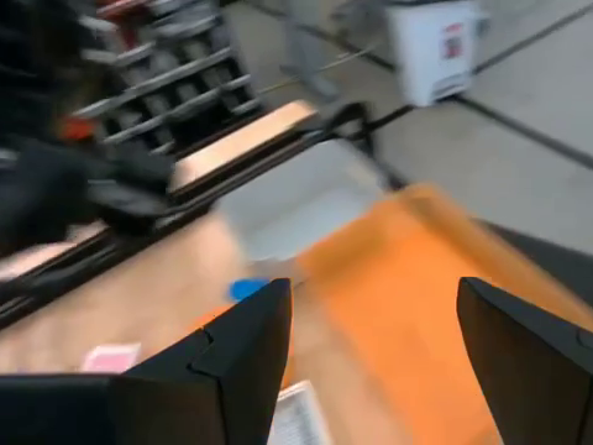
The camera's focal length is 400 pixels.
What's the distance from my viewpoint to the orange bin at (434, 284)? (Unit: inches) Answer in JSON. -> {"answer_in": 18.0}
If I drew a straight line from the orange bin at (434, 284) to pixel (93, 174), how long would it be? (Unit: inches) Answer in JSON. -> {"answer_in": 15.0}
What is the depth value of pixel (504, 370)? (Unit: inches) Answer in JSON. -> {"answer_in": 3.1}
